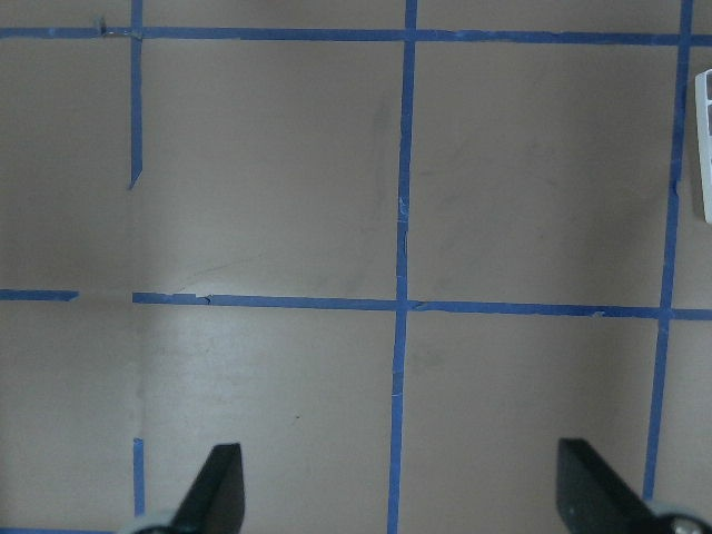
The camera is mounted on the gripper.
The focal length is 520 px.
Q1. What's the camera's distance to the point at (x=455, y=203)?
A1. 46.4 centimetres

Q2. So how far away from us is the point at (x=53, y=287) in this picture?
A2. 48.5 centimetres

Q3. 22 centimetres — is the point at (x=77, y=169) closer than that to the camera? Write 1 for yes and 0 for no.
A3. 0

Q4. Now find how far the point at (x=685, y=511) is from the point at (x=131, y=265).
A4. 57.0 centimetres

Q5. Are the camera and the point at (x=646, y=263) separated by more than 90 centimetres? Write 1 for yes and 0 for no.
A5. 0

